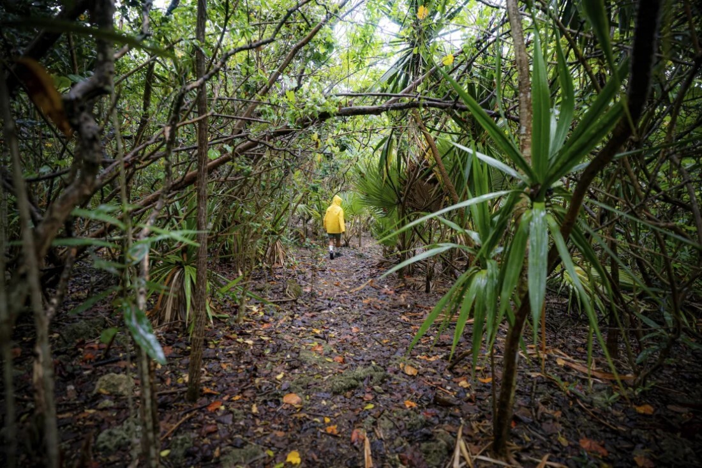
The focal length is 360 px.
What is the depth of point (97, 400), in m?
1.820
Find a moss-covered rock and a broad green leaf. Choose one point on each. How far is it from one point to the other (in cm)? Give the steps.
Moss-covered rock: pixel (356, 378), depth ≈ 225.8 cm
Broad green leaf: pixel (450, 209), depth ≈ 130.3 cm
Gap across the image ≈ 106.5 cm
Depth gap = 225.8 − 130.3 = 95.5 cm
Distance = √(gap across the image² + depth gap²) = √(106.5² + 95.5²) = 143.0 cm
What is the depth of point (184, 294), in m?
2.757
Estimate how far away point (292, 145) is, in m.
3.234
